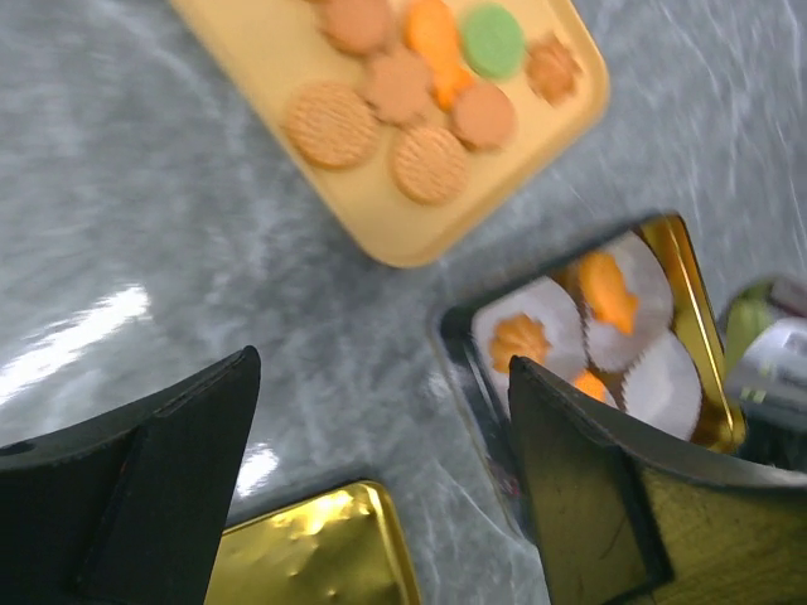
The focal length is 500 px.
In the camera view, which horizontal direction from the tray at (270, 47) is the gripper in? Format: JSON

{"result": "right"}

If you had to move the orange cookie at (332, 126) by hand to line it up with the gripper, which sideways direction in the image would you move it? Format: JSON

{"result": "right"}

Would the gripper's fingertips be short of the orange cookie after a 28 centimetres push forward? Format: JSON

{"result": false}

